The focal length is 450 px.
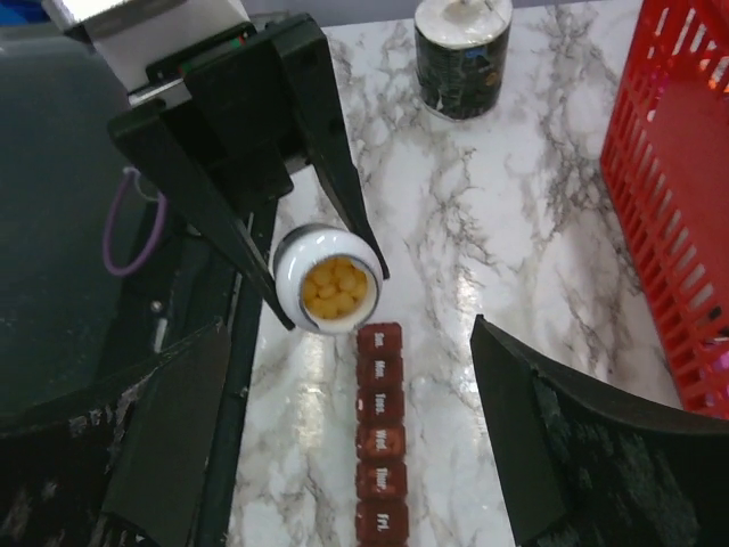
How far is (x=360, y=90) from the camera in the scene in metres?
0.570

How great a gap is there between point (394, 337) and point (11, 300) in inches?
16.88

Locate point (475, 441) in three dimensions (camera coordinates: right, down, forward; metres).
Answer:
(0.089, 0.136, 0.365)

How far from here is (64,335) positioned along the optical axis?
459mm

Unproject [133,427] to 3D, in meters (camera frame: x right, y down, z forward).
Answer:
(-0.047, 0.030, 0.089)

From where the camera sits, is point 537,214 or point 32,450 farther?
point 537,214

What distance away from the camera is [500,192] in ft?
1.551

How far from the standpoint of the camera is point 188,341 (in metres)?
0.127

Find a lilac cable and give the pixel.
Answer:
(107, 234)

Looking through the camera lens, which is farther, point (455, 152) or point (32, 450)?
point (455, 152)

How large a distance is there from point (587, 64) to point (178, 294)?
0.547 meters

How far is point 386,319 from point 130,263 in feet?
0.956

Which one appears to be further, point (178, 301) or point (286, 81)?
point (178, 301)

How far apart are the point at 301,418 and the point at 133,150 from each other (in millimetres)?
279

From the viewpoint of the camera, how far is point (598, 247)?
16.89 inches

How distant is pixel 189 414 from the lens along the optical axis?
11.6cm

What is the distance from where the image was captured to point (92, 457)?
2.97 inches

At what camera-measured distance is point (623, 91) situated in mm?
374
